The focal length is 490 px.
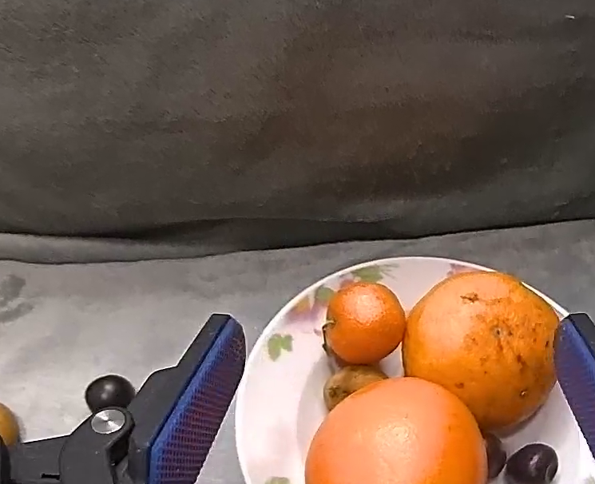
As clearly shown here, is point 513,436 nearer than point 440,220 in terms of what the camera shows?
Yes

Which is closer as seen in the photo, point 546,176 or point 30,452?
point 30,452

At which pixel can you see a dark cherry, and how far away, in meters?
[110,390], 0.201 meters

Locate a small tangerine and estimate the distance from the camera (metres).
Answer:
(365, 323), 0.206 metres

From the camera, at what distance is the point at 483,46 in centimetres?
21.8

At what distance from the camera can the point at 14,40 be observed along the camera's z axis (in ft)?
0.594

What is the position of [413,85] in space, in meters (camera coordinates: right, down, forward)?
(0.055, -0.076, 0.226)

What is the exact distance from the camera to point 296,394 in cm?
21.1

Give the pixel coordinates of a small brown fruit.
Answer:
(352, 382)

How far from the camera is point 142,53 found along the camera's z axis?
19.6cm

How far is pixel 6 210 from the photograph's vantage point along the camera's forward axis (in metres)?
0.258

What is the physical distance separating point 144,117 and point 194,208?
0.064 metres

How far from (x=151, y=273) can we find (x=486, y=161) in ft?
0.686

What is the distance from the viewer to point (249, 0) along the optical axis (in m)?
0.186

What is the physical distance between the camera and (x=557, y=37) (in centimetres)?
21.9

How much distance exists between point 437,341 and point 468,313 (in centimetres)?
1.7

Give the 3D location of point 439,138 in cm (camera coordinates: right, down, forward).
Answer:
(7.6, -5.6, 25.3)

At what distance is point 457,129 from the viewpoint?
25.0 centimetres

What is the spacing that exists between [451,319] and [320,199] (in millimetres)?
108

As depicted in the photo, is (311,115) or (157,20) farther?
(311,115)

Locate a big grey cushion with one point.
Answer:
(249,43)
